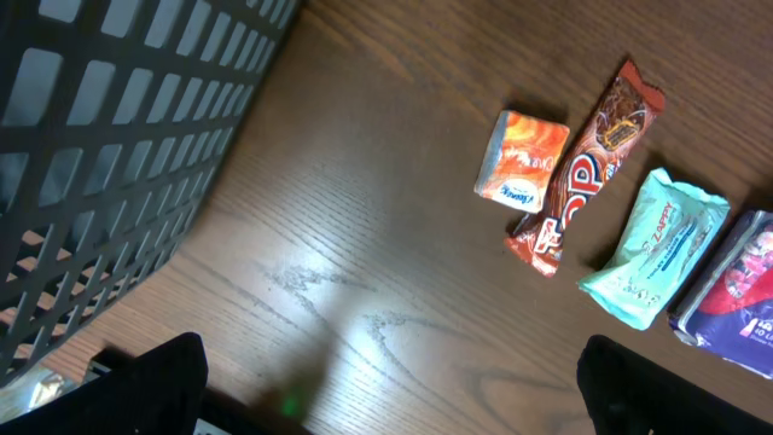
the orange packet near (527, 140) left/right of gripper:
Right
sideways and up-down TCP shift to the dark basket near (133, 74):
Left: 10.8cm, up: 5.4cm
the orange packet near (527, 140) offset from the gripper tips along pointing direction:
23.3cm
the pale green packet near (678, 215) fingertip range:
31.5cm
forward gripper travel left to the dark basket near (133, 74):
10.4cm
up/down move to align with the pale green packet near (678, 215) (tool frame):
Down: 6.2cm
